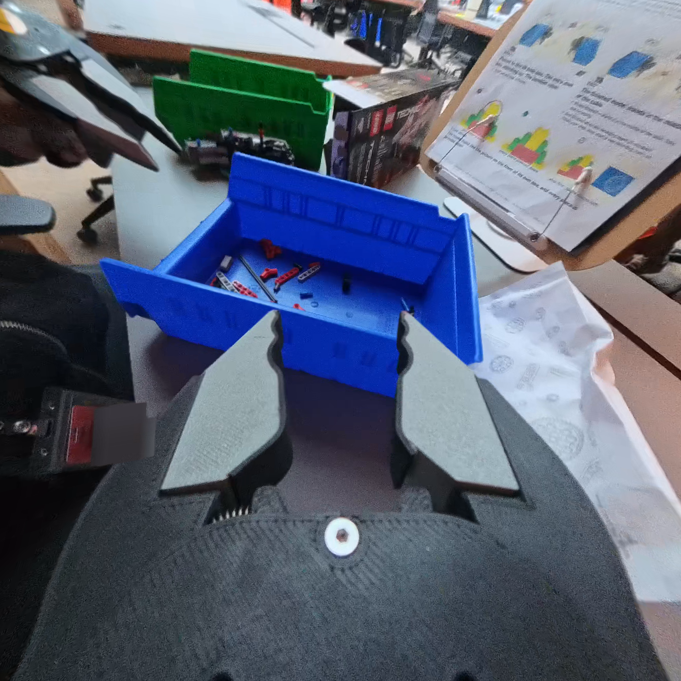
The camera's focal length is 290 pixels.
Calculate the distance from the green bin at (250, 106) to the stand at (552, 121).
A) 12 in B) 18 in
B
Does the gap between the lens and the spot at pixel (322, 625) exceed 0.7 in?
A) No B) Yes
B
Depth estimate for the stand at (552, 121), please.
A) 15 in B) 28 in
A
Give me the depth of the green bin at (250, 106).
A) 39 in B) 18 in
B
